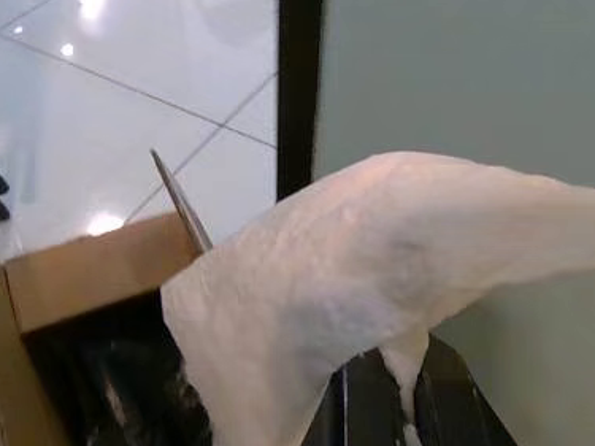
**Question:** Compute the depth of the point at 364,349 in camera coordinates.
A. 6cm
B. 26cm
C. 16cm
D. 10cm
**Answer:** D

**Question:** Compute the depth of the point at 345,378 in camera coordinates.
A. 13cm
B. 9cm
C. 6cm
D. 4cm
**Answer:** B

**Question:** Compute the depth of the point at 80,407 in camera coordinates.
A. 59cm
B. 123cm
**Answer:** A

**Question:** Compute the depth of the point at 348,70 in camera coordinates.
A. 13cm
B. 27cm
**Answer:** B

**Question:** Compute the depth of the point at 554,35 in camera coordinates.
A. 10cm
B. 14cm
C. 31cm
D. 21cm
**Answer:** D

